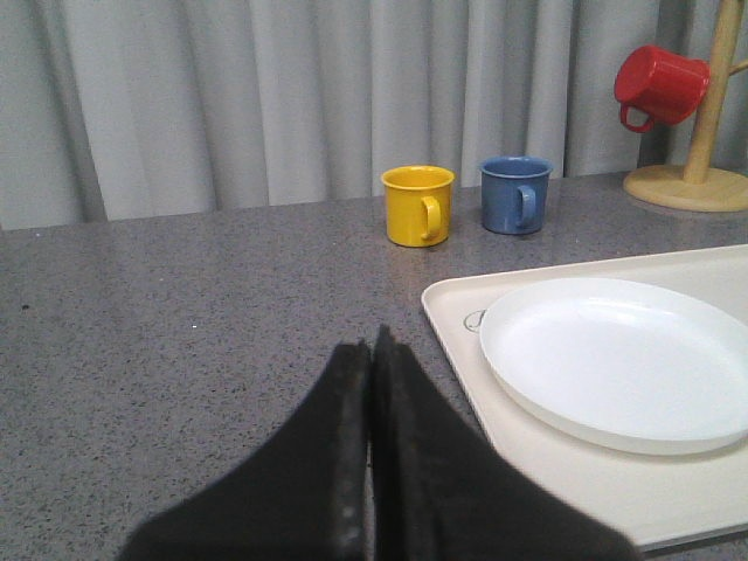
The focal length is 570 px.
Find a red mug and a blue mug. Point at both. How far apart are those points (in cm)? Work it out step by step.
Red mug: at (660, 82), depth ≈ 61.7 cm
Blue mug: at (512, 180), depth ≈ 58.4 cm
Difference in the image plane ≈ 19.8 cm
Depth difference = 61.7 − 58.4 = 3.3 cm
Distance = √(difference in the image plane² + depth difference²) = √(19.8² + 3.3²) = 20.1 cm
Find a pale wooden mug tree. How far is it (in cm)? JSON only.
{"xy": [694, 186], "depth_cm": 69.2}
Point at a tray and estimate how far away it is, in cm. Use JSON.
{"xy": [663, 499], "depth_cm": 29.2}
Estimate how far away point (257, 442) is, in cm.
34.2
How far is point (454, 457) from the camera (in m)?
0.073
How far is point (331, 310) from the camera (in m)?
0.482
